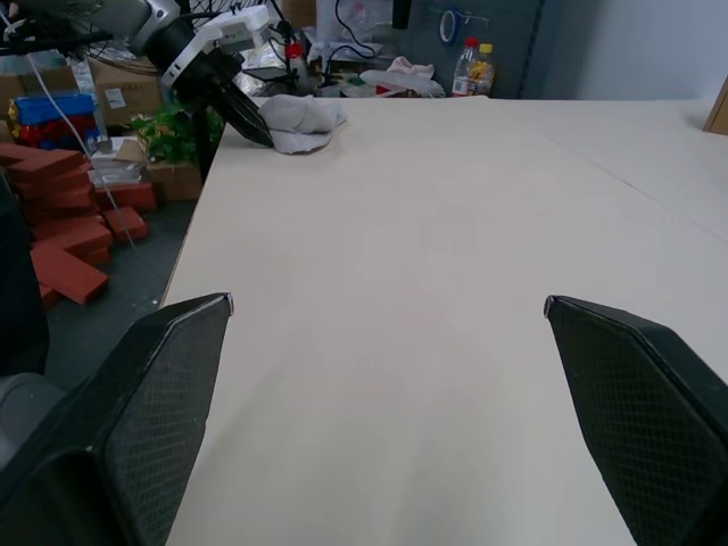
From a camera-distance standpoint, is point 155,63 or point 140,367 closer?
point 140,367

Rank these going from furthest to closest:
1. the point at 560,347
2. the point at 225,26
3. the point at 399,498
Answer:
the point at 225,26 → the point at 399,498 → the point at 560,347

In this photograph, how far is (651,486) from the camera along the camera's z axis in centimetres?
6.6

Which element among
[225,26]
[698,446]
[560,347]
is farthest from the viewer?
[225,26]

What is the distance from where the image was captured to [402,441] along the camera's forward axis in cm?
17.4

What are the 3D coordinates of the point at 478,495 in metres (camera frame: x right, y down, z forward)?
(0.038, 0.076, 0.149)

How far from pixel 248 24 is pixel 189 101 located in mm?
99

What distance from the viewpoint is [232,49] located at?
1.464 feet

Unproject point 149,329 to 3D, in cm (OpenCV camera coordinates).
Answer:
(-3.5, 1.0, 7.3)

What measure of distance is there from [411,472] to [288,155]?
14.79 inches

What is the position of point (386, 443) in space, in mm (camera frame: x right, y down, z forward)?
(9, 68, 175)

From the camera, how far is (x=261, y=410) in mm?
190

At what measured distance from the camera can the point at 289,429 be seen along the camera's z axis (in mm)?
182

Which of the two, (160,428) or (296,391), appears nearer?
(160,428)

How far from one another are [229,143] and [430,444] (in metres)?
0.425

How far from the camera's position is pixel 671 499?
6.2 centimetres

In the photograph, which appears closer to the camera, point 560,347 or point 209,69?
point 560,347

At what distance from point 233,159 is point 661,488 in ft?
1.485

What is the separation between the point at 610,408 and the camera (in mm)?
77

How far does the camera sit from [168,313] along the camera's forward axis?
0.080 m

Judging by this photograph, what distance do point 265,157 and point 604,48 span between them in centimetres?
89.3

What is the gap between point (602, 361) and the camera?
0.081 meters

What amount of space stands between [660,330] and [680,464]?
0.022m
